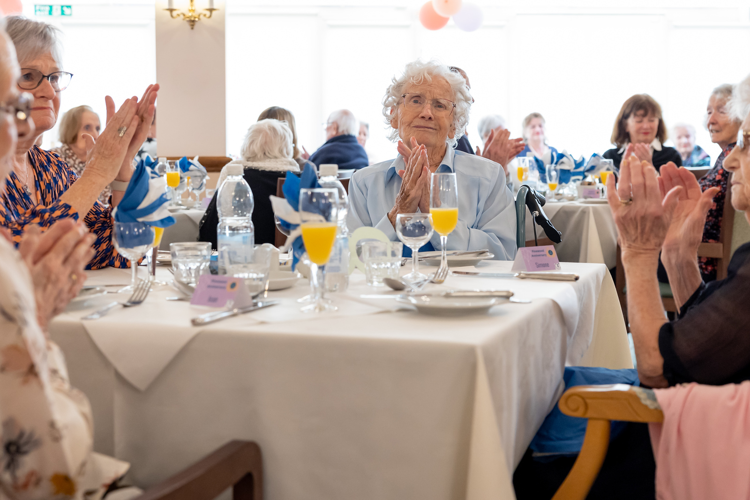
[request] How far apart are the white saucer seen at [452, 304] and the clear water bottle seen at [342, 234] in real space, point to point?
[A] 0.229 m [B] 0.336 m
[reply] [B]
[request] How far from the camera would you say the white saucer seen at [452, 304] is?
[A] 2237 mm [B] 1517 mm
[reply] [B]
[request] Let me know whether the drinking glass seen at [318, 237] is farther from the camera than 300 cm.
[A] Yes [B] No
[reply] [B]
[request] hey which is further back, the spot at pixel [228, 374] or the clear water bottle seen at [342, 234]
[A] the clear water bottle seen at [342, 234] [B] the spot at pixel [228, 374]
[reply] [A]
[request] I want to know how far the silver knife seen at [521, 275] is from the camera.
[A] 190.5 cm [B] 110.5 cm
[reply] [A]
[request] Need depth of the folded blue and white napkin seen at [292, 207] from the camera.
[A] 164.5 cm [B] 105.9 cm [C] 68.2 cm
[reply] [A]
